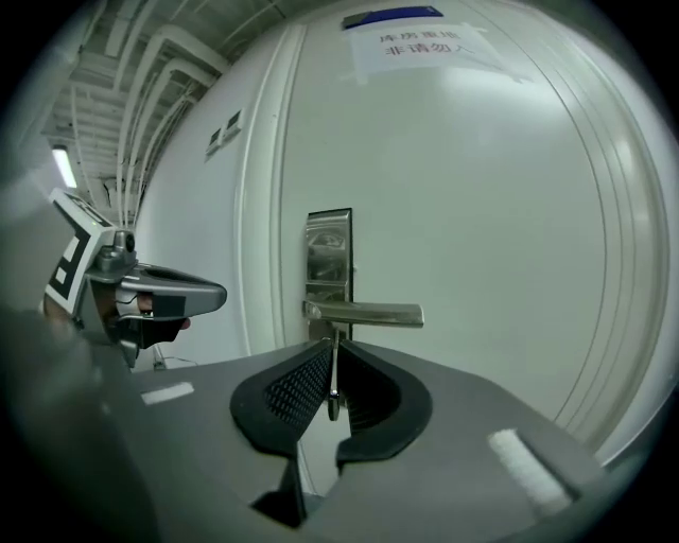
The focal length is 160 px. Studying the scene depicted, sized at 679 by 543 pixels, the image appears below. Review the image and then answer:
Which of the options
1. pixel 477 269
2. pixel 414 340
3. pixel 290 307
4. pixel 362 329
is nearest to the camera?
pixel 477 269

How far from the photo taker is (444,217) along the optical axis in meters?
0.169

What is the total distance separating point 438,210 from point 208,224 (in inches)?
20.74

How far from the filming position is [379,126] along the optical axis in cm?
18.6

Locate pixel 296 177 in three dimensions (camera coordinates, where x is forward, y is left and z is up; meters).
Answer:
(0.241, 0.073, 0.148)

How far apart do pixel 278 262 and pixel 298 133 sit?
0.785 feet

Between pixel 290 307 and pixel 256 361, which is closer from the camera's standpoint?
pixel 256 361

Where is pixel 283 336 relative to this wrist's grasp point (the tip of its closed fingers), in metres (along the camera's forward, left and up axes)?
(0.169, 0.099, -0.077)

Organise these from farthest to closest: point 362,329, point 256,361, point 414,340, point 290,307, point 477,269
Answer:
point 290,307 > point 362,329 > point 414,340 > point 477,269 > point 256,361

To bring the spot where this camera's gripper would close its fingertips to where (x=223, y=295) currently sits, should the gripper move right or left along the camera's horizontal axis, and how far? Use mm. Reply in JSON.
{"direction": "left", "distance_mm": 118}

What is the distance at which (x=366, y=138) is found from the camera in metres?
0.195

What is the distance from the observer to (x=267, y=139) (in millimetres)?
258

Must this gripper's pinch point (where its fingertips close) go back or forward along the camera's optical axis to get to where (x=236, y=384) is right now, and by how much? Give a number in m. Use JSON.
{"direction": "back", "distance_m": 0.056}

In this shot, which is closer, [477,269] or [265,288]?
[477,269]

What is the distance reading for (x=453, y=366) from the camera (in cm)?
17.0

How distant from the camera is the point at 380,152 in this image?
190mm

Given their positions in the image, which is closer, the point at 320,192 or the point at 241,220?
the point at 320,192

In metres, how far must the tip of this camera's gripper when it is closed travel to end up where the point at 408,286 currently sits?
0.127

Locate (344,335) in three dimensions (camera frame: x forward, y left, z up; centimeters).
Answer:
(21.8, -0.5, -9.8)

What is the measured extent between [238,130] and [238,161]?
4.75 inches

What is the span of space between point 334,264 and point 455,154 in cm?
21.9

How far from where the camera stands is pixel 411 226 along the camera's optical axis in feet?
0.605

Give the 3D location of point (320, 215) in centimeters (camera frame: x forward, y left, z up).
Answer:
(22.5, 2.8, 7.4)

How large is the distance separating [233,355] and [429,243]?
1.639 ft

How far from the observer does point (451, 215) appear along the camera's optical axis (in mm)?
165

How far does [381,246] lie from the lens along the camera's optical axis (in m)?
0.200

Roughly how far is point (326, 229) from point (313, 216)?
0.103 ft
